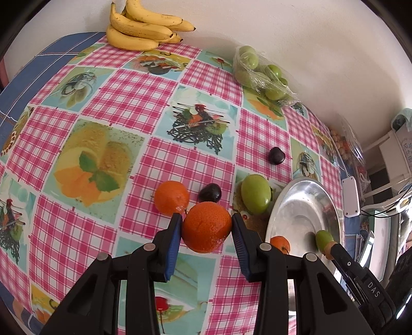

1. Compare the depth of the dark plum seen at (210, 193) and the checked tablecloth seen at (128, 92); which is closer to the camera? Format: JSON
{"estimate": "dark plum"}
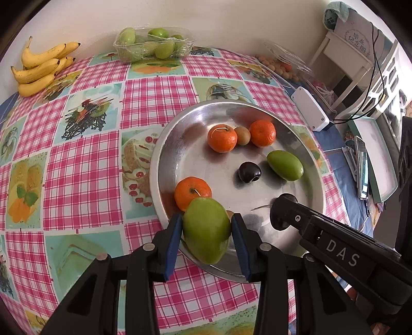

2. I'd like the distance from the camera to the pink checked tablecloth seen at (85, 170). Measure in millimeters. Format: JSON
{"estimate_mm": 154}
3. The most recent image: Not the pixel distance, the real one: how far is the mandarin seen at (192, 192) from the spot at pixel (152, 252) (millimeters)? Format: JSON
{"estimate_mm": 81}
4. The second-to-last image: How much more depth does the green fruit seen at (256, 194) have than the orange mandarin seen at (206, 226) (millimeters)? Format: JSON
{"estimate_mm": 81}
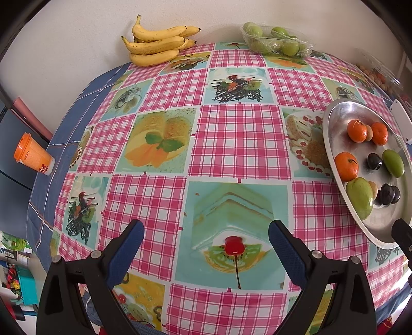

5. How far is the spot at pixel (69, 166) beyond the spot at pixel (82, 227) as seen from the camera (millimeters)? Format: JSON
{"estimate_mm": 68}
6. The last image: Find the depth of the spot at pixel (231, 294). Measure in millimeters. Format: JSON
{"estimate_mm": 124}
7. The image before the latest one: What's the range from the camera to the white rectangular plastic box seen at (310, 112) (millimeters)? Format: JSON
{"estimate_mm": 288}
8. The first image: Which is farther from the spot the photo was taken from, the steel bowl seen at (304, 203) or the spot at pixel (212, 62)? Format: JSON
{"estimate": "spot at pixel (212, 62)"}
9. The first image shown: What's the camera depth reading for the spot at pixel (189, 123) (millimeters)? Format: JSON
{"estimate_mm": 223}
